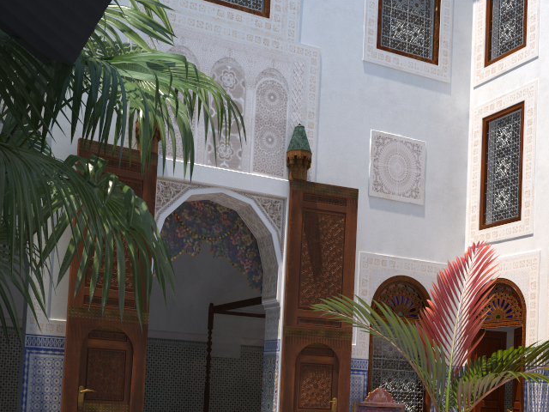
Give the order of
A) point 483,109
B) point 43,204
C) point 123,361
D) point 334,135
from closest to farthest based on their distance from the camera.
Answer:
point 43,204 → point 123,361 → point 334,135 → point 483,109

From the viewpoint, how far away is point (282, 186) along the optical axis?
5932 mm

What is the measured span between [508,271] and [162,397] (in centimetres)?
390

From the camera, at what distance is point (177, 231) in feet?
19.0

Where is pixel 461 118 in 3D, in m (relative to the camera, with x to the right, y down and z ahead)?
(1.63, -0.74, 6.92)

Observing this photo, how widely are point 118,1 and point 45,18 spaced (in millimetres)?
2890

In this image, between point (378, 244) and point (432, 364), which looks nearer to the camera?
point (432, 364)

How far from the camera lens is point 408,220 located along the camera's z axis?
6.46m

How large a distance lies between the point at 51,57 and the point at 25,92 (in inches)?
9.1

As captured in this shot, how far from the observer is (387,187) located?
21.0 ft

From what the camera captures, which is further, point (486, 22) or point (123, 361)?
point (486, 22)

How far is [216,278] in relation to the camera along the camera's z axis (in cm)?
854

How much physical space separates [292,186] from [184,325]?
2994mm

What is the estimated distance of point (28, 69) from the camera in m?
2.98

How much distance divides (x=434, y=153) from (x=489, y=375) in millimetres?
2575

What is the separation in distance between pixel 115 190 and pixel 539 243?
11.5 feet

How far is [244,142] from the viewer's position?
19.2 ft

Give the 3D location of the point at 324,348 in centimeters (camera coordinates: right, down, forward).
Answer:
(39, 109, 574)

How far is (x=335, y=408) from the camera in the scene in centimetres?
567

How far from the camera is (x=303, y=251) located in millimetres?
5834

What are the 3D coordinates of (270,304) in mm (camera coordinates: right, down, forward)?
(-28, 765, 5876)

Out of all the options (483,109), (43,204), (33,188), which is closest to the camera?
(33,188)

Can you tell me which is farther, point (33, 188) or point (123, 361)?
point (123, 361)
